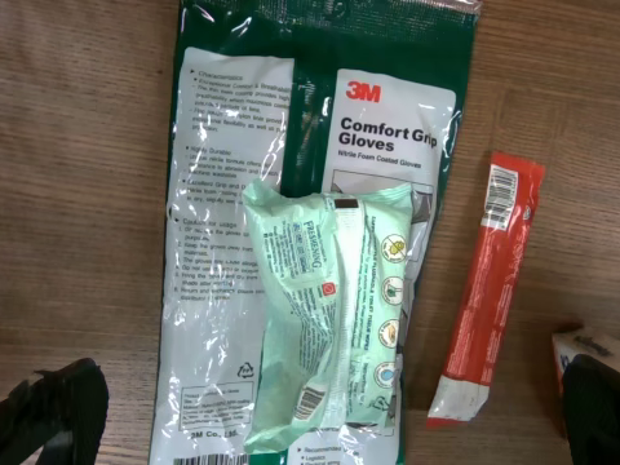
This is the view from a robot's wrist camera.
the depth at point (14,51) (centimeters)? Return JSON. Answer: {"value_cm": 20.4}
Distance of point (3,106) relative to point (38,246) (centimeters)? Return JSON. Answer: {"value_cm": 6.7}
please estimate depth for point (3,106)
(Unit: centimeters) Return JSON. Answer: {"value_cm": 20.7}
How far off is point (38,246) from whoever took this picture (centimeters)? Return JSON. Answer: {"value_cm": 21.5}
Guess how far point (355,87) is from the lens. (Unit: centimeters) Return JSON. Answer: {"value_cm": 19.8}
